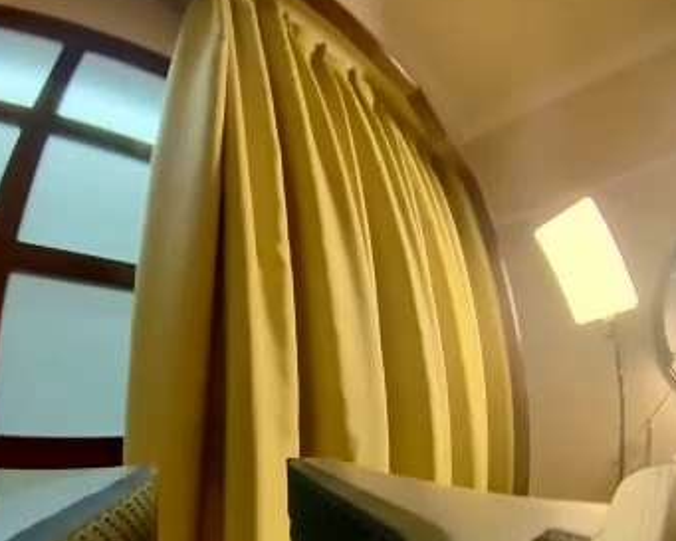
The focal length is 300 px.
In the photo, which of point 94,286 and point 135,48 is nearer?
point 94,286

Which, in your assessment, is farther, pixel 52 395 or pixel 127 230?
pixel 127 230

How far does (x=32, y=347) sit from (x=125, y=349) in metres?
0.12

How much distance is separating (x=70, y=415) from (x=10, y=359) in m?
0.10

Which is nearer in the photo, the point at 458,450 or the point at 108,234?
the point at 108,234

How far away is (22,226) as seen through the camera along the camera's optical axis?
24.4cm

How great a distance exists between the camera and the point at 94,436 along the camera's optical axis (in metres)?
0.24

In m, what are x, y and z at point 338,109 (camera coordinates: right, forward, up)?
(0.022, 0.864, 0.464)

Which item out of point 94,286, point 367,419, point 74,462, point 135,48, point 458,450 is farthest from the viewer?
point 458,450

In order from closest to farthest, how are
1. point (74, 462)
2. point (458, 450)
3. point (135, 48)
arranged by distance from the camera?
point (74, 462)
point (135, 48)
point (458, 450)

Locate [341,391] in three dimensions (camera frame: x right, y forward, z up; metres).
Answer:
(0.011, 0.381, -0.156)

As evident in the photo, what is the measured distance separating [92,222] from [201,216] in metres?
0.20

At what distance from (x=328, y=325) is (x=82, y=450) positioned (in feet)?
1.19

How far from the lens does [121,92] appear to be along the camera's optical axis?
44.2 cm

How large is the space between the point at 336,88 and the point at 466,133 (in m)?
1.56

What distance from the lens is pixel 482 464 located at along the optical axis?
837 millimetres

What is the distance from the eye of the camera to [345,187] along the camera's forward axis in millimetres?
591

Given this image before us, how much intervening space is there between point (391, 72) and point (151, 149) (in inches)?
38.98

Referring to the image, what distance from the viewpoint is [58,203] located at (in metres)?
0.29

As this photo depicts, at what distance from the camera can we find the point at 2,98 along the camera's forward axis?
0.817 ft

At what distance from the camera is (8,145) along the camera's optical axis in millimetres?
247

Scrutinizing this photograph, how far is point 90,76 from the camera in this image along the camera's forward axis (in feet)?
1.29

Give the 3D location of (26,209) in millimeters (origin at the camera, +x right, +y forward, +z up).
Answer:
(-394, 254, 104)
